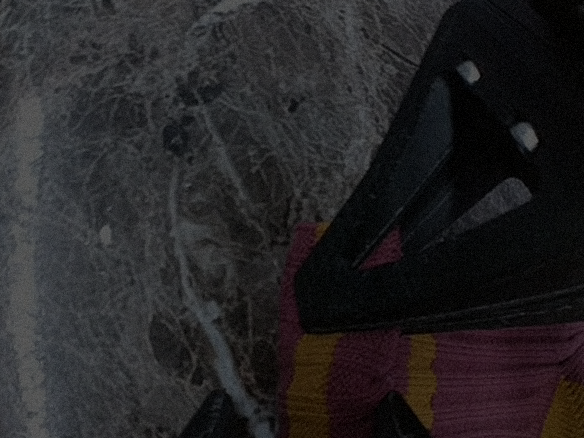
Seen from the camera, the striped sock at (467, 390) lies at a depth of 4.4 inches.
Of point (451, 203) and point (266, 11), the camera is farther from point (266, 11).
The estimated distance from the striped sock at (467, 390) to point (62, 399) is 4.3 inches.
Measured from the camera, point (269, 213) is 4.7 inches away.
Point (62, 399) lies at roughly 3.5 inches from the camera.
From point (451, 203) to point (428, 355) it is 1.6 inches.
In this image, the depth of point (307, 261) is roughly 4.0 inches.
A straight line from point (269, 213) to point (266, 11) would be 2.8 inches long.
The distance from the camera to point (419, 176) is 3.6 inches.
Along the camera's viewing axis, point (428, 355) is 4.3 inches out.
